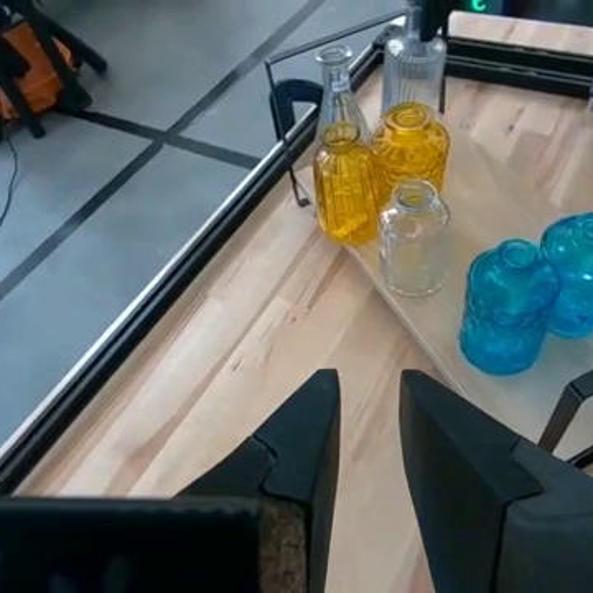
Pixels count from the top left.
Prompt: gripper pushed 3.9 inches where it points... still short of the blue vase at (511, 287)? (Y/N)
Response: Y

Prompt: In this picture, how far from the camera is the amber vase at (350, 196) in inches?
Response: Maybe 19.3 inches.

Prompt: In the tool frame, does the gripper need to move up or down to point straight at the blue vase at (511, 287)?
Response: Go down.

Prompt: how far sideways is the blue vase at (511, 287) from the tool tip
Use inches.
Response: I'd say 4.4 inches to the right.

